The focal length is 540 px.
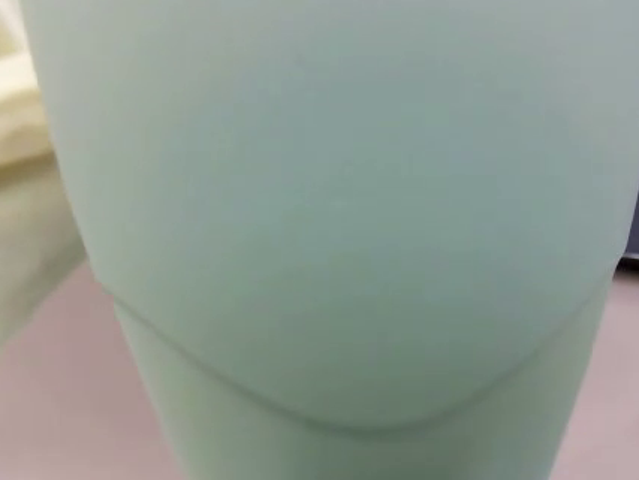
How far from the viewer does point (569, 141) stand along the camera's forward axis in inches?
2.46

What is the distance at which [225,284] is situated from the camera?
6.6cm

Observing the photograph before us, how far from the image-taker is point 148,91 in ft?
0.203

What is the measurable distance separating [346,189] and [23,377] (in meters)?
0.244

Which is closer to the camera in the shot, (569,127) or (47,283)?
(569,127)

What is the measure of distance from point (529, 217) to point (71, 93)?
6.1 cm

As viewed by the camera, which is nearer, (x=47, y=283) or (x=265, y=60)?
(x=265, y=60)

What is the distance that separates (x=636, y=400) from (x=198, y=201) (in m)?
0.246

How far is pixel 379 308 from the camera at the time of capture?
0.213ft

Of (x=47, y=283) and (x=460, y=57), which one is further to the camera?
(x=47, y=283)

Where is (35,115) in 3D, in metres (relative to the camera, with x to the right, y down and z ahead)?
(-0.231, -0.104, 0.396)

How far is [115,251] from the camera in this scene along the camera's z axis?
71 millimetres

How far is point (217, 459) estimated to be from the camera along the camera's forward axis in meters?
0.083

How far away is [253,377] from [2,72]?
43.7 cm

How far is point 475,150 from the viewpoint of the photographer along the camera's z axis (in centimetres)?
6.1

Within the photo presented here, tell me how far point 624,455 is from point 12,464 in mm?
263

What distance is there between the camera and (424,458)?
0.074 meters

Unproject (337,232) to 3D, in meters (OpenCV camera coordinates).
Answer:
(0.002, -0.001, 0.063)

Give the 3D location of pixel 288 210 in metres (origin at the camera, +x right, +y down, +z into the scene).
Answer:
(-0.004, -0.003, 0.063)

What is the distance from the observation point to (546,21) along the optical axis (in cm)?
5.9
